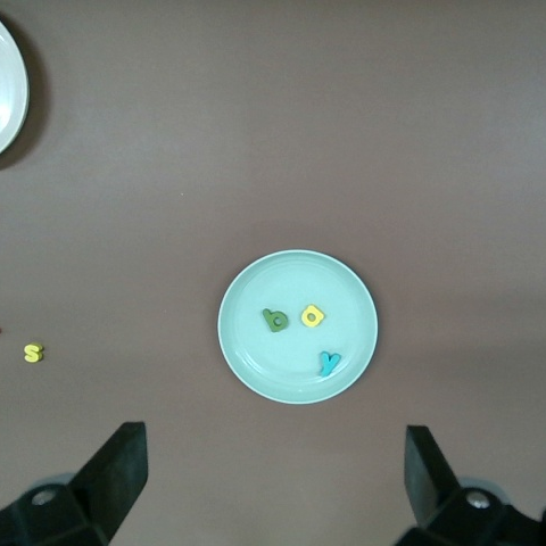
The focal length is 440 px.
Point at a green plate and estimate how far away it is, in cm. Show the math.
Pixel: (295, 355)
Opposite edges: (218, 327), (377, 327)
Apparent size = 377 - 218 = 159 px
Actual size ≈ 19.8 cm
Depth = focal length × actual size / apparent size = 440 × 19.8 / 159 = 54.8 cm
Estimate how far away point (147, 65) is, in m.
0.527
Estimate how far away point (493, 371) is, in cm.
57.4
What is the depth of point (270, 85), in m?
0.526
